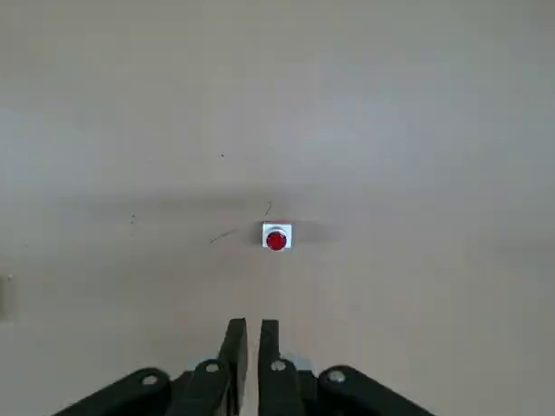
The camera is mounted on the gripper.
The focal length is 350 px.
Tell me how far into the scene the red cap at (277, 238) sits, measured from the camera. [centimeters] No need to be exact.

About 43 cm

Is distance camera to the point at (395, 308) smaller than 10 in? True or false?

False

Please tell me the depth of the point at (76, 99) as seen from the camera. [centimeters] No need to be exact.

About 49 cm

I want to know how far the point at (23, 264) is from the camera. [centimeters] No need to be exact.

About 52 cm

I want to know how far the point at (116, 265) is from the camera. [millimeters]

About 512 mm

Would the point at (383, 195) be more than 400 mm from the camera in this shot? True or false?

True

